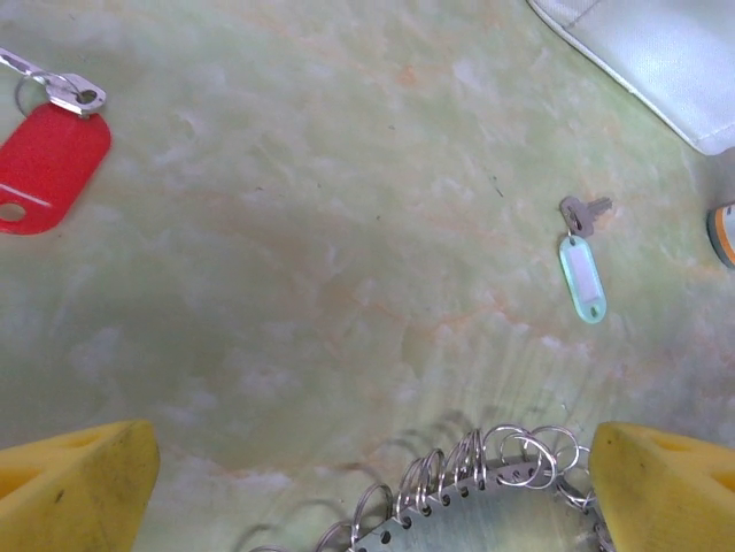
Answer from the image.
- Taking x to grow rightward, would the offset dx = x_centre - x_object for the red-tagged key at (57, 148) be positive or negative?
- Positive
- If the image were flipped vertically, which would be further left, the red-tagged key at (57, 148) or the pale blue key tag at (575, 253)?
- The red-tagged key
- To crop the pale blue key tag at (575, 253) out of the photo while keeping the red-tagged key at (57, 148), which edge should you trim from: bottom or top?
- Bottom
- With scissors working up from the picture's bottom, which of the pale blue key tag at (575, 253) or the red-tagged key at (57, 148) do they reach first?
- The pale blue key tag
